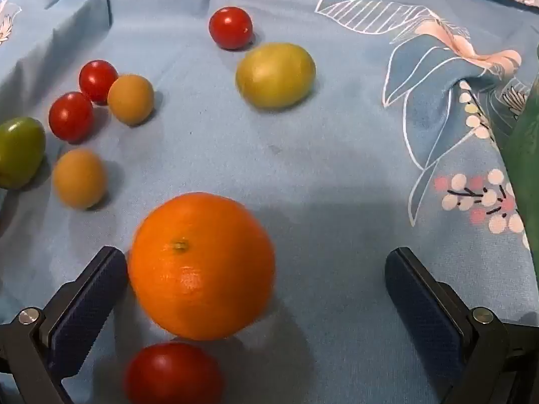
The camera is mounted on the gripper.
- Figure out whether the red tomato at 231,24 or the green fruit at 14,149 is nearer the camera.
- Looks like the green fruit.
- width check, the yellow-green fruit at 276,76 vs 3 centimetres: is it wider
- Yep.
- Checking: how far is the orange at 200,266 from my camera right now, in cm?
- About 7.1 centimetres.
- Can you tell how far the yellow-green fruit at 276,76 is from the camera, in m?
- Maybe 0.152 metres.
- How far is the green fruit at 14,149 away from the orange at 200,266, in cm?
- Looks like 11.7 centimetres.
